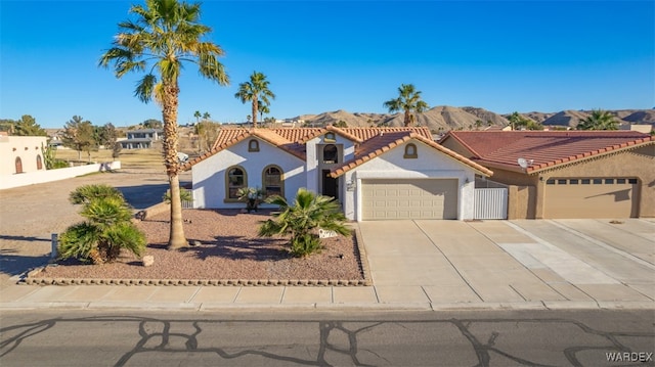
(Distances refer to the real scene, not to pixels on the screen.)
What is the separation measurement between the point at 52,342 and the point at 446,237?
42.3ft

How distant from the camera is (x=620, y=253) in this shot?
13.7 metres

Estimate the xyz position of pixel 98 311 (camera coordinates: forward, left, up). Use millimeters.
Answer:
(9500, 5407, -3024)

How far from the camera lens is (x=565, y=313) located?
9258mm

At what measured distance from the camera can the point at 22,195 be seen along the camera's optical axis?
103 feet

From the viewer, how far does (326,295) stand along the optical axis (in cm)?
1023

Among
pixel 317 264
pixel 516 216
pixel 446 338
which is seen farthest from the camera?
pixel 516 216

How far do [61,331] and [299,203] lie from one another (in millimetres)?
6714

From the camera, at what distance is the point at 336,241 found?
49.2 ft

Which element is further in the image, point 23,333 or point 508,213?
point 508,213

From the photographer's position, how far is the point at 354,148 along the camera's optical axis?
72.9 feet

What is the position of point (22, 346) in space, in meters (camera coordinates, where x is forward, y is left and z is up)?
(7.93, 6.03, -3.21)

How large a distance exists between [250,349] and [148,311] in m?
3.23

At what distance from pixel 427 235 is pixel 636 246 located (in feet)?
23.9

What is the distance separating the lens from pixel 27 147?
43406 millimetres

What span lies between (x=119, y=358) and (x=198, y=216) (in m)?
13.1

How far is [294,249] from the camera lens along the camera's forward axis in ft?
41.9

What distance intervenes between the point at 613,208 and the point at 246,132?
750 inches

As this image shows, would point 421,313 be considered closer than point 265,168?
Yes

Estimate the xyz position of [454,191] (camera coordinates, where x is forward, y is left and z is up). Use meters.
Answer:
(19.05, -6.04, -0.39)

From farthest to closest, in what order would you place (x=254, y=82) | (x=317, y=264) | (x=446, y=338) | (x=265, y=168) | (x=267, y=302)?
(x=254, y=82) > (x=265, y=168) > (x=317, y=264) > (x=267, y=302) > (x=446, y=338)

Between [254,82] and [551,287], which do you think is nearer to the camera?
[551,287]

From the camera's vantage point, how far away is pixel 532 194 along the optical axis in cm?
1875
